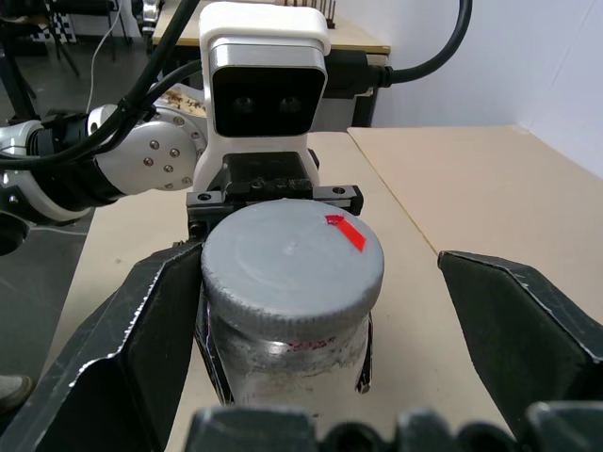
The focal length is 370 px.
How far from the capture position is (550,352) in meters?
0.063

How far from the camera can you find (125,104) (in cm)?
16.2

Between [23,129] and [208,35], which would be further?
[23,129]

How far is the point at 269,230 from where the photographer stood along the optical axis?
0.103 m

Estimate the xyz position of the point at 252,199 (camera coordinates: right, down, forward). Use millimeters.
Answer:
(-17, -10, 145)

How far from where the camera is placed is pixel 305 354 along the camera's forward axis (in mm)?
84

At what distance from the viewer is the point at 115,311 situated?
0.063 metres

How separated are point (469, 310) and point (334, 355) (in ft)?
0.111

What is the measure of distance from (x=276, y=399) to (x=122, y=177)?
0.191 meters

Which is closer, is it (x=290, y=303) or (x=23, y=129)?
(x=290, y=303)

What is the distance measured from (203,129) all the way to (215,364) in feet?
0.526

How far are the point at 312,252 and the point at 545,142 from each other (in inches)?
33.18

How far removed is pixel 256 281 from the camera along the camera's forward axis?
3.38 inches

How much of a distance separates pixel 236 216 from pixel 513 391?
78 millimetres

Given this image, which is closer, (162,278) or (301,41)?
(162,278)

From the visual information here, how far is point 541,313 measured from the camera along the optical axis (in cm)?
6.6

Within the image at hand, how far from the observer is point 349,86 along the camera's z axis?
0.520ft

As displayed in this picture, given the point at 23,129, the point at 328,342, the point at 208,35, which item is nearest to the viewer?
the point at 328,342

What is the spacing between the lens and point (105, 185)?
241mm

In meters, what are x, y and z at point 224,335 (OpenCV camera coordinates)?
(-0.017, 0.027, 0.089)

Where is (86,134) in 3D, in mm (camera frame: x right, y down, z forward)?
(-126, -55, 224)

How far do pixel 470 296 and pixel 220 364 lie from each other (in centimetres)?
6.6

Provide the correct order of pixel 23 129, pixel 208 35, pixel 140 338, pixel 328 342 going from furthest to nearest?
pixel 23 129 → pixel 208 35 → pixel 328 342 → pixel 140 338
